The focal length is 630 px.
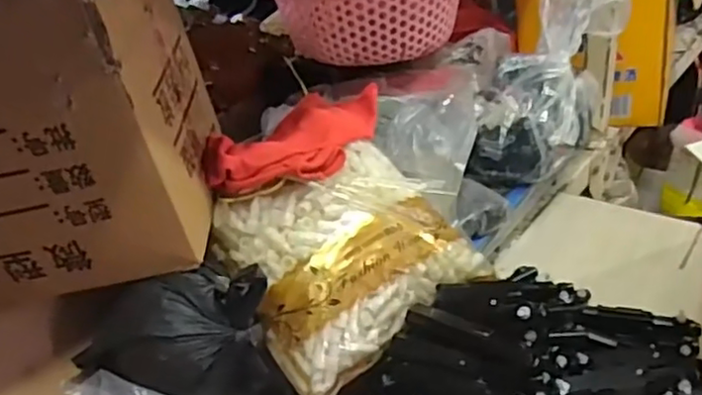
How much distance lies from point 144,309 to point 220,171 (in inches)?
5.35

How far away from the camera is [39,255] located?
0.51m

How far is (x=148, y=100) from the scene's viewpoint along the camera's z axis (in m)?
0.49

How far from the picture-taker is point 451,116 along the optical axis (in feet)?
2.30

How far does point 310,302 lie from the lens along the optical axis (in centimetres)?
53.7

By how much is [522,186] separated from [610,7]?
0.32 meters

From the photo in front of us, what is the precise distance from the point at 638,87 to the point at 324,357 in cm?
73.1

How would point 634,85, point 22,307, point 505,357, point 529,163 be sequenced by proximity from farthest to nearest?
point 634,85, point 529,163, point 22,307, point 505,357

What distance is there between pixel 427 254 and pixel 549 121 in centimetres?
29.2

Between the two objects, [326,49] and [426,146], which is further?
[326,49]

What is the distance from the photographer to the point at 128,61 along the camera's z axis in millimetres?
464

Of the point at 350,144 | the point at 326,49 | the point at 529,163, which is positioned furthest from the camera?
the point at 326,49

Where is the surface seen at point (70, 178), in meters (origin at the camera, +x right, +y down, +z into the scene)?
(-0.203, -0.013, 0.478)

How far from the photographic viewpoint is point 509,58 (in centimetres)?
81.4

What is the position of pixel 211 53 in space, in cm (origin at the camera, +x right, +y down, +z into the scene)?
(-17.8, -18.5, 84.8)

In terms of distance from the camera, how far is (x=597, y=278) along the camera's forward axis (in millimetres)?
717

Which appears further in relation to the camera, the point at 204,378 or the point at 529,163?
the point at 529,163

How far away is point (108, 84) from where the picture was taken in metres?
0.45

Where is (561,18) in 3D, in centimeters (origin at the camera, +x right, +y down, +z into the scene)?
(27.6, -23.2, 82.1)

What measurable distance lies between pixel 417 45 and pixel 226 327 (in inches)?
18.36

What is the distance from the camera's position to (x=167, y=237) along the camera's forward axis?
51.3cm

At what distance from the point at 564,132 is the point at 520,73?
94mm
